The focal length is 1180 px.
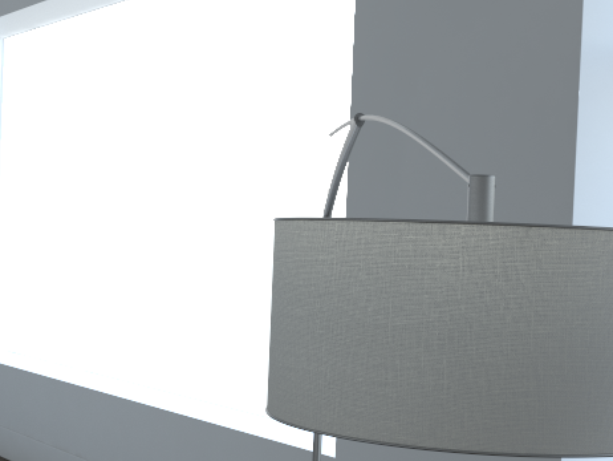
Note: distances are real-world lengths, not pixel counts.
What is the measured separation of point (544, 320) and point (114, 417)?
5462mm

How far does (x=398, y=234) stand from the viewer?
105 centimetres

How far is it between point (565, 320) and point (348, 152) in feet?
5.37

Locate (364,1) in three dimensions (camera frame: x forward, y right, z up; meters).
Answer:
(4.70, 0.23, 0.90)

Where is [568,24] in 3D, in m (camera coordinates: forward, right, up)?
(3.86, 0.84, 0.66)

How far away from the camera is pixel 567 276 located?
103cm

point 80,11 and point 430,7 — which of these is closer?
point 430,7

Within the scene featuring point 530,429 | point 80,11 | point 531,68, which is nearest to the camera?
point 530,429

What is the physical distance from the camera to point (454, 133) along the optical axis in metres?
4.26

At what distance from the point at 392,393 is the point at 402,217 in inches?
135

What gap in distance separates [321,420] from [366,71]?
3.67 meters

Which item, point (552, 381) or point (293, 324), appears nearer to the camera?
point (552, 381)

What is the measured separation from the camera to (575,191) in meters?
3.81

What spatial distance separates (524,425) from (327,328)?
200 millimetres

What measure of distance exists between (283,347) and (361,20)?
3.68 m

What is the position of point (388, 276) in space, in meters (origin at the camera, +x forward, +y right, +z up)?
(1.06, 0.07, -0.04)

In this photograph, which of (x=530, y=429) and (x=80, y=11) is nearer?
(x=530, y=429)

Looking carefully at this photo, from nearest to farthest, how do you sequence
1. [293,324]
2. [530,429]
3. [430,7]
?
[530,429], [293,324], [430,7]

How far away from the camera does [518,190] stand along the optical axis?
4.00 m

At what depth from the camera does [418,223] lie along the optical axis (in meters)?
1.04

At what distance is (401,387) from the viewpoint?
1.05 m

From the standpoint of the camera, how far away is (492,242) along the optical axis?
40.5 inches

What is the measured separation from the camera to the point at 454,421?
103cm
